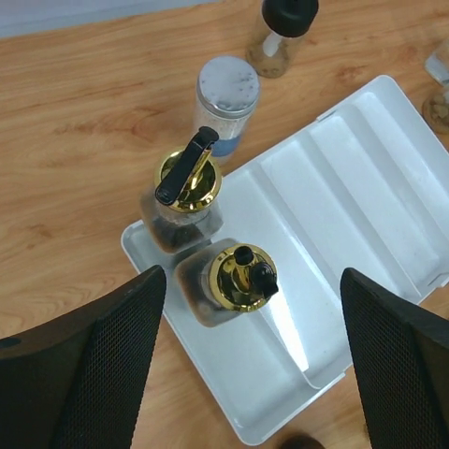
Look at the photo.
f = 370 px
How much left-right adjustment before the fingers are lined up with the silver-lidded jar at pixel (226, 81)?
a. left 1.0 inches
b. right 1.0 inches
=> a
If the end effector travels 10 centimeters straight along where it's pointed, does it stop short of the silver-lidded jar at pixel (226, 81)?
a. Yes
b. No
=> a
